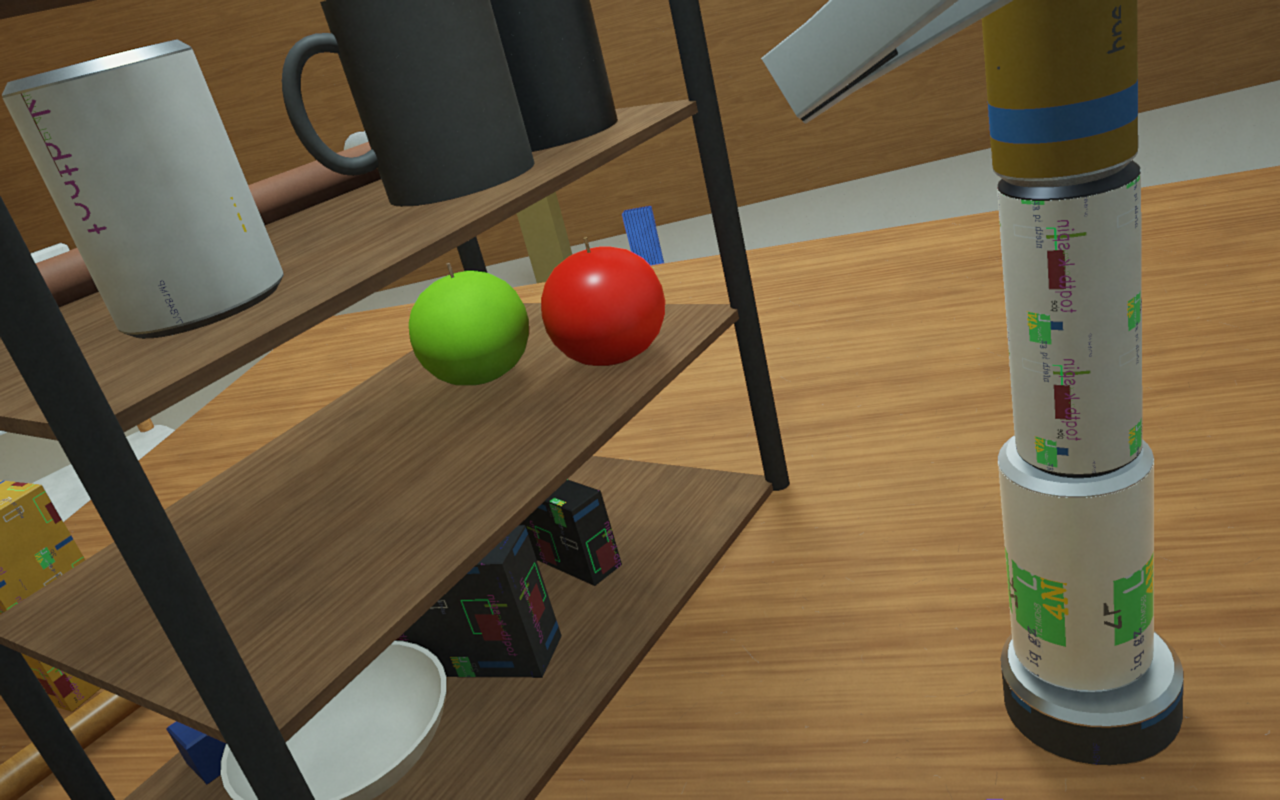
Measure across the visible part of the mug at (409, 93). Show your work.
Real size ≈ 12.0 cm
Edge pixels: (292, 126), (507, 67)
Size in pixels = √((507 - 292)² + (126 - 67)²) = 223 px
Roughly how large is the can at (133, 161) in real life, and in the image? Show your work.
Real size ≈ 10.9 cm
Edge pixels: (92, 60), (200, 326)
Size in pixels = √((200 - 92)² + (326 - 60)²) = 287 px
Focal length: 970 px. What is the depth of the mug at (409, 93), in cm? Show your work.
Depth = focal length × real size / size in pixels = 970 × 12.0 / 223 = 52.2 cm
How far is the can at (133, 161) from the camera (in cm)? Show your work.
Depth = focal length × real size / size in pixels = 970 × 10.9 / 287 = 36.8 cm
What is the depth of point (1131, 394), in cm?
40.9
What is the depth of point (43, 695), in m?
0.56
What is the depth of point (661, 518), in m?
0.76
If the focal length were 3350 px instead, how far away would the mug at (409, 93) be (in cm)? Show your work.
Depth = focal length × real size / size in pixels = 3350 × 12.0 / 223 = 180.3 cm
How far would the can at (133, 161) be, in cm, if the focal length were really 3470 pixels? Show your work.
Depth = focal length × real size / size in pixels = 3470 × 10.9 / 287 = 131.8 cm
